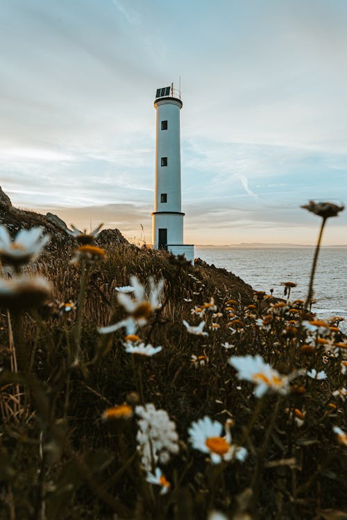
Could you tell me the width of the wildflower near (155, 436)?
1.5 inches.
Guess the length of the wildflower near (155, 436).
2.2 inches.
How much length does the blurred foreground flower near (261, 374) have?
2.1 inches.
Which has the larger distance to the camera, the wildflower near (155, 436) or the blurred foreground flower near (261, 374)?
The wildflower.
